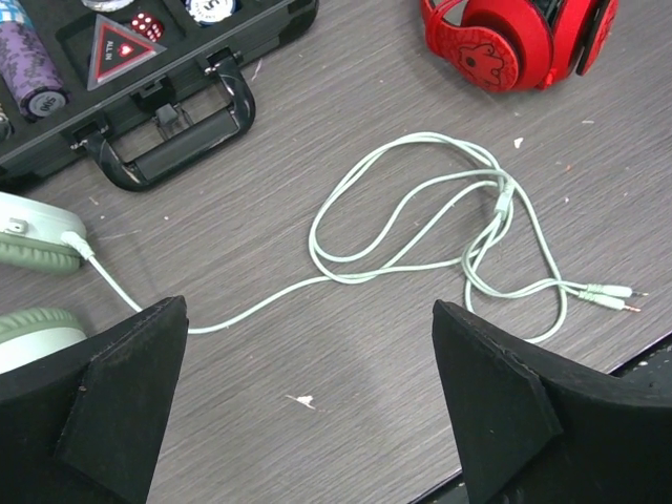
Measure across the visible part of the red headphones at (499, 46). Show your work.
Real span ≈ 13.1 cm
Opposite edges: (428, 46), (602, 46)
Span in the image = 602 - 428 = 174 px
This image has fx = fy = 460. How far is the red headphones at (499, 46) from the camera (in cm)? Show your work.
Depth = focal length * real span / span in the image = 460 * 13.1 / 174 = 34.6 cm
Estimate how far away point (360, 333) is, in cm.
35.7
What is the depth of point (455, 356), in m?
0.12
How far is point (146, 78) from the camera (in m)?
0.36
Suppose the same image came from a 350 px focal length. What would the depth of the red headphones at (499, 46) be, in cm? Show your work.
Depth = focal length * real span / span in the image = 350 * 13.1 / 174 = 26.4 cm
